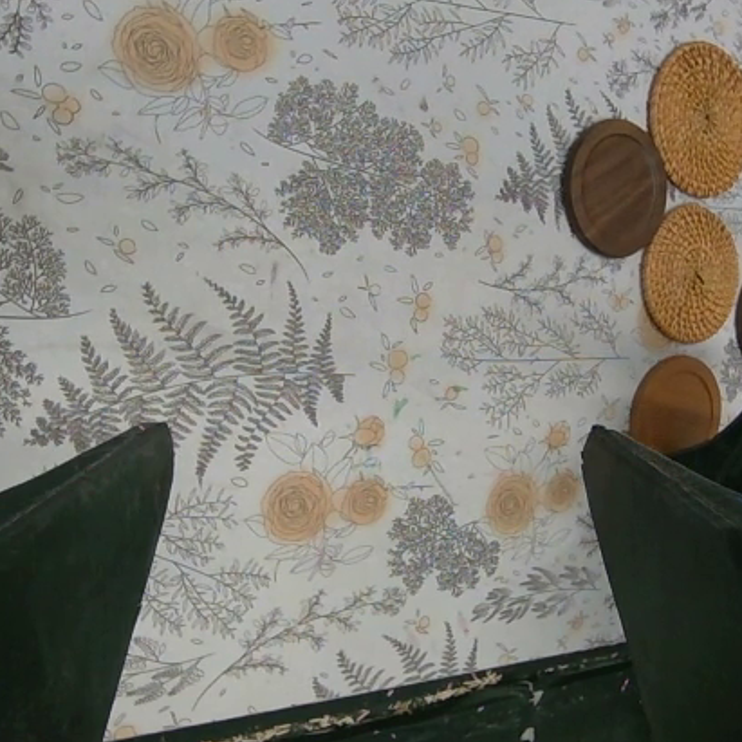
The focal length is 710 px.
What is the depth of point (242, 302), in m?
0.357
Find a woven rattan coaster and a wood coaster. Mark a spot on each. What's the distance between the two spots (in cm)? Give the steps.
Woven rattan coaster: at (701, 98), depth ≈ 49.6 cm
Wood coaster: at (618, 183), depth ≈ 46.3 cm
Difference in the image plane ≈ 9.8 cm
Depth difference = 49.6 − 46.3 = 3.3 cm
Total distance = √(difference in the image plane² + depth difference²) = √(9.8² + 3.3²) = 10.3 cm
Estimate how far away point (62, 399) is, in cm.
32.2
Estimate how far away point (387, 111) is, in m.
0.386
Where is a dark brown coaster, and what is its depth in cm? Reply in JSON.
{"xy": [677, 405], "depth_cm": 51.1}
